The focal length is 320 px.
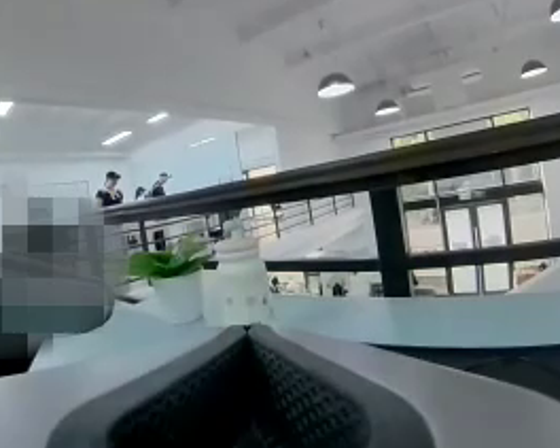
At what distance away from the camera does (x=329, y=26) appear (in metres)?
4.465

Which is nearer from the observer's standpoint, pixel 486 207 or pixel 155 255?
pixel 155 255

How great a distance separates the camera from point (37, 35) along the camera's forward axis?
228.6 centimetres

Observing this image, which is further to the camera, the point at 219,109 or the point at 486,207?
the point at 486,207

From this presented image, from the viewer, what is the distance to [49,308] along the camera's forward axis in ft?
0.419

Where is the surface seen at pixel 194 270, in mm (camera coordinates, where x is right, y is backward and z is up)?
(-166, -620, -94)

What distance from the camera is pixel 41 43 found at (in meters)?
2.344

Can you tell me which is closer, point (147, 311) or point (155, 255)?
point (155, 255)

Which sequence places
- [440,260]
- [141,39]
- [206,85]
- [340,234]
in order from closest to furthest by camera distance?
[440,260], [141,39], [206,85], [340,234]

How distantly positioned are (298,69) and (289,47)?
71.8 centimetres

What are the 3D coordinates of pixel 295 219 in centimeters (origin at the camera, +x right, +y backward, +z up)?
(27.1, -548.7, 6.6)

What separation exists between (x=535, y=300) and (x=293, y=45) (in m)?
5.210

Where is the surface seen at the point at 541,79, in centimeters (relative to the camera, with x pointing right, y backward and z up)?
(477.7, -456.4, 233.7)

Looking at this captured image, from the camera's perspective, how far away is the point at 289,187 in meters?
0.783

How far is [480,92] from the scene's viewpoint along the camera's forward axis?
5111 mm

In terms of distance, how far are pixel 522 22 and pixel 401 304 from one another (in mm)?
6253

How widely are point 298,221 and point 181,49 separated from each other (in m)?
3.280

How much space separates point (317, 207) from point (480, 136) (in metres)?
5.175

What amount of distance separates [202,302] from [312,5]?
446.1cm

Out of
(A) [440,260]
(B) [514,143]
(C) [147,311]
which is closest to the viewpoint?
(B) [514,143]

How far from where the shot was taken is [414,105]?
5824 millimetres

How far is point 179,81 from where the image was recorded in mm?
3722

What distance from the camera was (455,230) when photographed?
21.161 ft
